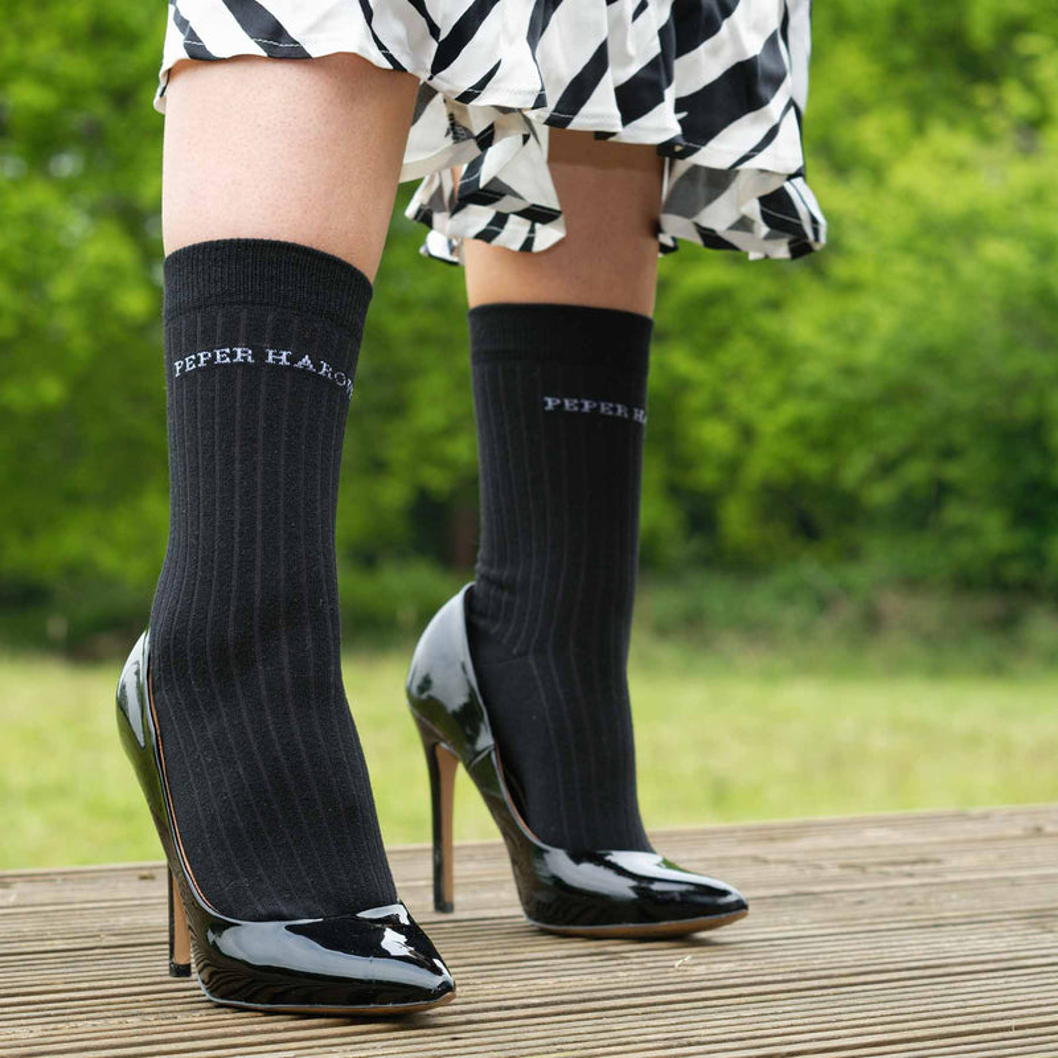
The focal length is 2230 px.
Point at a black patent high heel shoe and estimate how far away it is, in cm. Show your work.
Position in the image: (277, 947)
Opposite edges: (118, 725), (398, 1013)
Apparent size = sqrt((398 - 118)^2 + (1013 - 725)^2) = 402 px
Real size ≈ 18.1 cm
Distance = focal length * real size / apparent size = 2230 * 18.1 / 402 = 100.4 cm
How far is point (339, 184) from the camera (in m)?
1.05
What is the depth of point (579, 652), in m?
1.27
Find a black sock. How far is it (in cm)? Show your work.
Position in the image: (262, 583)
Opposite edges: (246, 240), (273, 917)
Apparent size = sqrt((273 - 246)^2 + (917 - 240)^2) = 678 px
Real size ≈ 31.6 cm
Distance = focal length * real size / apparent size = 2230 * 31.6 / 678 = 103.9 cm
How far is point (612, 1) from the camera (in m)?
1.13
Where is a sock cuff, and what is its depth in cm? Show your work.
Position in the image: (266, 281)
Opposite edges: (163, 270), (372, 288)
Apparent size = sqrt((372 - 163)^2 + (288 - 270)^2) = 210 px
Real size ≈ 9.8 cm
Distance = focal length * real size / apparent size = 2230 * 9.8 / 210 = 104.1 cm
